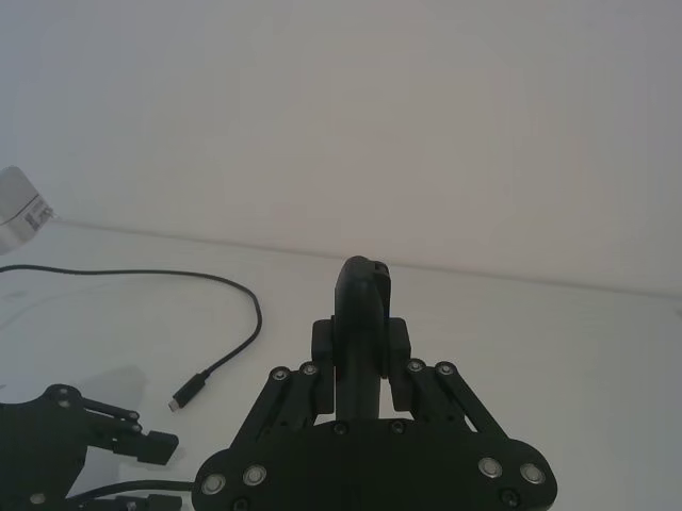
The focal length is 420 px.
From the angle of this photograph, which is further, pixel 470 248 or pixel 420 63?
pixel 470 248

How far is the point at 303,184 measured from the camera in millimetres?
571

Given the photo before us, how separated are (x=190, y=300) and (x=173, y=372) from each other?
11.4cm

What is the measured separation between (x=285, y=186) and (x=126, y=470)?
0.387 meters

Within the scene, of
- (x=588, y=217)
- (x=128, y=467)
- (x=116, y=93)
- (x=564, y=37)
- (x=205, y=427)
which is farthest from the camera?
(x=116, y=93)

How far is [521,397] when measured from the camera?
1.139 feet

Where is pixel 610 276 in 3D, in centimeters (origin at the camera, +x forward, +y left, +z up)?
(53.6, -34.5, -2.7)

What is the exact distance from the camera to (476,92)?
472 millimetres

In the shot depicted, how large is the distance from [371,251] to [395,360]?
1.450ft

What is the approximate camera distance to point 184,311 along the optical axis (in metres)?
0.450

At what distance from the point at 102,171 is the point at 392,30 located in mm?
471

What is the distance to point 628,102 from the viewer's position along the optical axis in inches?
17.55

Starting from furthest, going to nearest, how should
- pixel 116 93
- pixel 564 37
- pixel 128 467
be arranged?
1. pixel 116 93
2. pixel 564 37
3. pixel 128 467

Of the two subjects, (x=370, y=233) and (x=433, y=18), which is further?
(x=370, y=233)

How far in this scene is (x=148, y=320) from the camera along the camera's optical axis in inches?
17.06

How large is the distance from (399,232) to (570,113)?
0.802 feet

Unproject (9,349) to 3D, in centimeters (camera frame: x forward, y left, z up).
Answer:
(38.7, 31.2, -8.8)

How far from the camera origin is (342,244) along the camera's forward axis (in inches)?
23.64

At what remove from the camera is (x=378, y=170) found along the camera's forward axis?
21.22 inches

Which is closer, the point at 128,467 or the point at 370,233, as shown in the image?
the point at 128,467

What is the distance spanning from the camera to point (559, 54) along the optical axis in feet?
1.442

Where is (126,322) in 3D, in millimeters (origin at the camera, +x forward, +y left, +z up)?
(431, 224, -69)

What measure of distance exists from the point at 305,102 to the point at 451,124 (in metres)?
0.180
